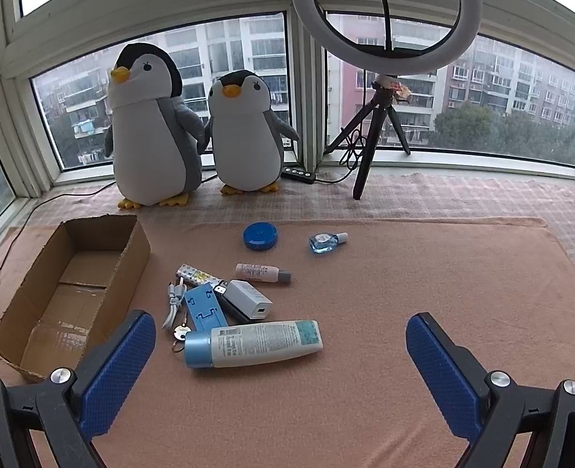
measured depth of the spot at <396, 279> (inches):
14.6
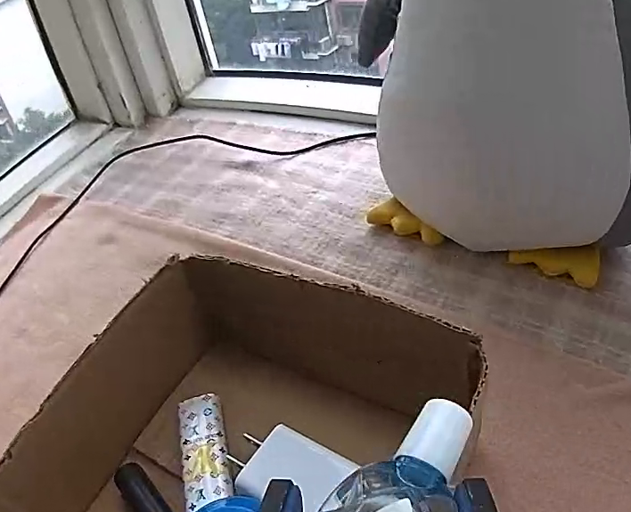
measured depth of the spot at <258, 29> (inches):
20.6
